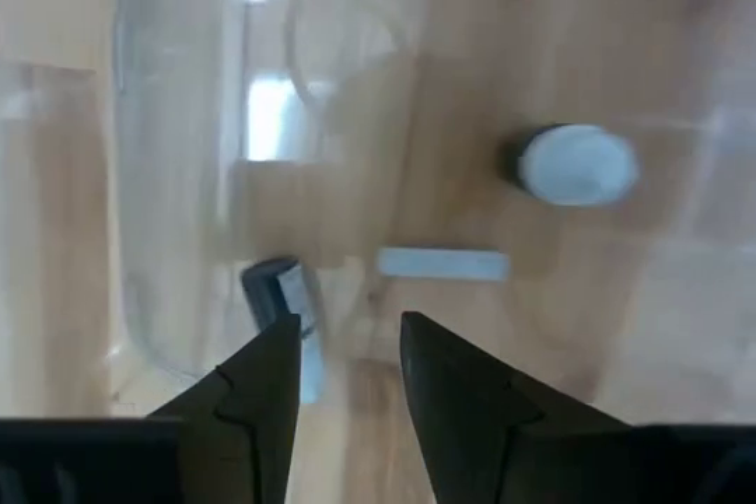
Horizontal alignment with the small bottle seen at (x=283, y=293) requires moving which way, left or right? Left.
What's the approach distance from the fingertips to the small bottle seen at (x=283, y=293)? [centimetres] About 3.5 centimetres.
